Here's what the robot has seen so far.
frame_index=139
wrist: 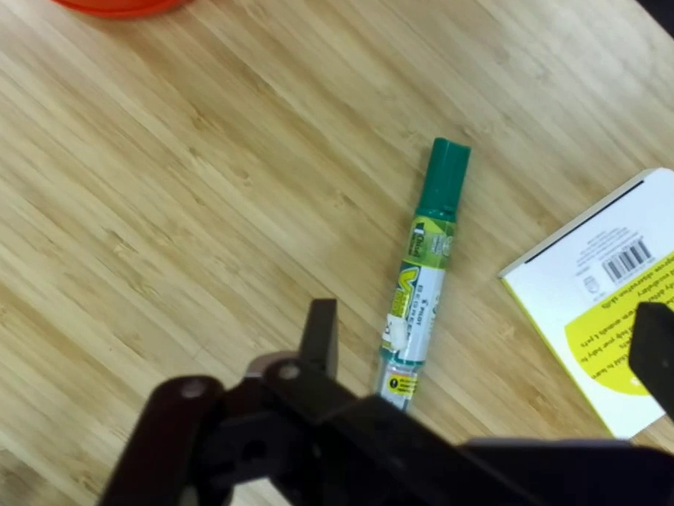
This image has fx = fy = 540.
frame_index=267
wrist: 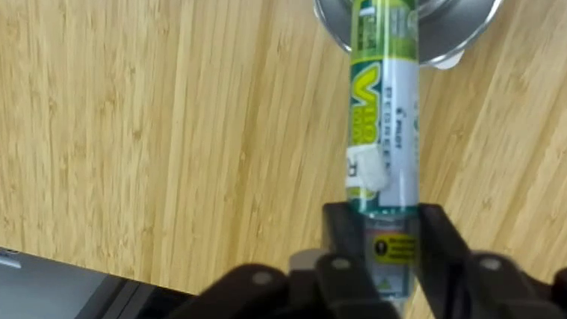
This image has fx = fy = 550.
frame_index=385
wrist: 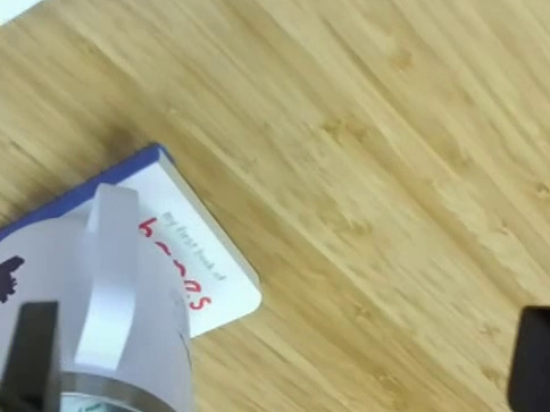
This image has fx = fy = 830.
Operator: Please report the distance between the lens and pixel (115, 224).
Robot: 283 mm
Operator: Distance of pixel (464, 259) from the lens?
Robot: 386 mm
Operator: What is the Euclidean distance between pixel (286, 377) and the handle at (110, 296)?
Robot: 191 mm
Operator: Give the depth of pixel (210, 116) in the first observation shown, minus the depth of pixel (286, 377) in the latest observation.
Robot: -166 mm
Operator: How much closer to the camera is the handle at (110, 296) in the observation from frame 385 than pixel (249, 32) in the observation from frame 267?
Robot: 135 mm
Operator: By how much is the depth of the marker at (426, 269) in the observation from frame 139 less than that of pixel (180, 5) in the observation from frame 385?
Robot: 55 mm
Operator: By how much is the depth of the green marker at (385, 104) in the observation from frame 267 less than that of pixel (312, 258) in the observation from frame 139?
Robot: 89 mm
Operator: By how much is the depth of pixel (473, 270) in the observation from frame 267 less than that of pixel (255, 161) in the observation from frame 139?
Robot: 134 mm
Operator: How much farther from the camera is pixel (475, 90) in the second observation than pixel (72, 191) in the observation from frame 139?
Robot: 111 mm
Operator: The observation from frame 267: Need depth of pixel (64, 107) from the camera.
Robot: 438 mm
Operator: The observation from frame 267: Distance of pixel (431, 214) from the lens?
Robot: 158 mm
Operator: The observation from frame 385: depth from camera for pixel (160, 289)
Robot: 303 mm
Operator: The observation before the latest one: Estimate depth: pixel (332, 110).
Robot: 399 mm
